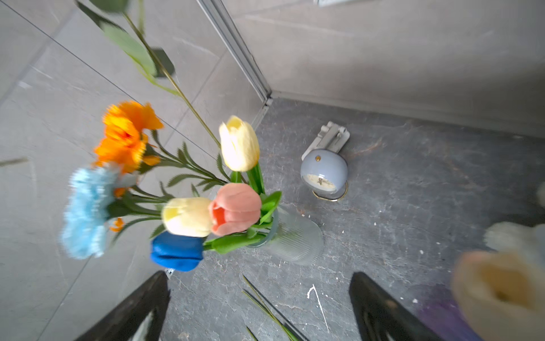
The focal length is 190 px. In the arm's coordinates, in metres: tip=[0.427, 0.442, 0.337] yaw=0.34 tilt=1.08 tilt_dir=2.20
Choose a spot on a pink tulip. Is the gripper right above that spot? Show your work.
Pink tulip: pixel (235, 206)
Where the gripper would land: (346, 290)
Error right in the image ≈ -0.025 m
Error up in the image ≈ 0.042 m
Image right, in the arm's axes = (cos(yaw), sin(yaw)) = (cos(0.34), sin(0.34)) = (0.943, 0.333)
Image up, in the arm's axes = (-sin(yaw), cos(yaw)) = (-0.333, 0.943)
Move = error right × image right + error up × image up = -0.025 × (0.943, 0.333) + 0.042 × (-0.333, 0.943) = (-0.038, 0.031) m
Target = tip + move = (0.427, 0.442) + (-0.038, 0.031) = (0.389, 0.473) m
Distance to move = √((-0.038)² + 0.031²) = 0.049 m
Lined up (within 0.02 m)? 0.049 ≥ 0.02, so no
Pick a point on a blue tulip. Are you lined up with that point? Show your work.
Blue tulip: pixel (176, 251)
Where the gripper would land: (346, 290)
Error right in the image ≈ -0.090 m
Error up in the image ≈ 0.021 m
Image right, in the arm's axes = (cos(yaw), sin(yaw)) = (cos(0.34), sin(0.34)) = (0.943, 0.333)
Image up, in the arm's axes = (-sin(yaw), cos(yaw)) = (-0.333, 0.943)
Move = error right × image right + error up × image up = -0.090 × (0.943, 0.333) + 0.021 × (-0.333, 0.943) = (-0.092, -0.010) m
Target = tip + move = (0.427, 0.442) + (-0.092, -0.010) = (0.335, 0.432) m
Distance to move = √((-0.092)² + (-0.010)²) = 0.093 m
Lined up (within 0.02 m)? 0.093 ≥ 0.02, so no
